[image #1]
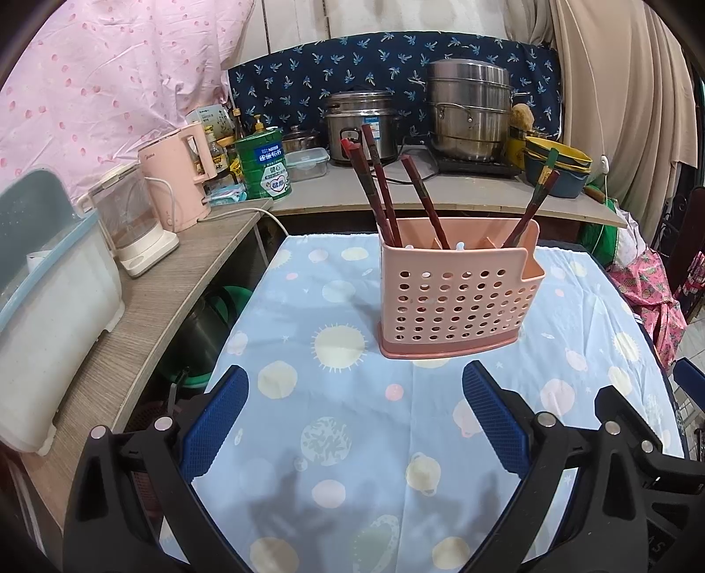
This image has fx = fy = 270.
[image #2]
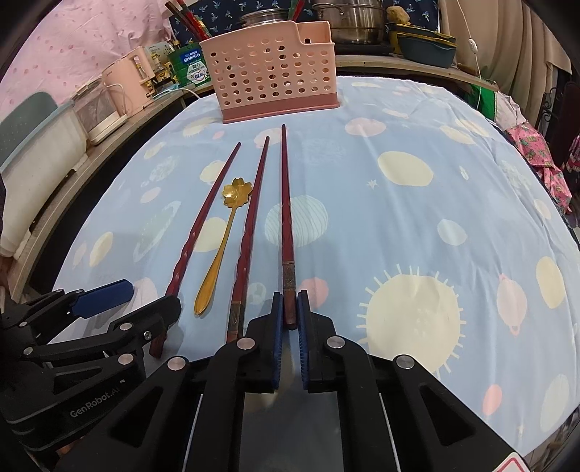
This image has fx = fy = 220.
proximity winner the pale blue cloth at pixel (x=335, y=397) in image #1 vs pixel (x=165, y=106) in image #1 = the pale blue cloth at pixel (x=335, y=397) in image #1
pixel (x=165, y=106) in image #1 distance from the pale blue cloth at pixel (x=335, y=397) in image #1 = 1003 millimetres
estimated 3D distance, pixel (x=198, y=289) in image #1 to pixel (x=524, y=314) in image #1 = 466 millimetres
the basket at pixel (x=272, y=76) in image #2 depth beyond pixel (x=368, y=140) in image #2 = 44 millimetres
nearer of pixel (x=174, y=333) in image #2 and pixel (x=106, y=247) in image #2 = pixel (x=174, y=333) in image #2
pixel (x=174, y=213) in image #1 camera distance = 532 millimetres
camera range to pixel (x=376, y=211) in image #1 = 191 millimetres
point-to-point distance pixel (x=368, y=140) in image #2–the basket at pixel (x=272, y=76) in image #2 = 173 millimetres
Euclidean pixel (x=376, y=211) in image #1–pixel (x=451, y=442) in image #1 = 223 millimetres
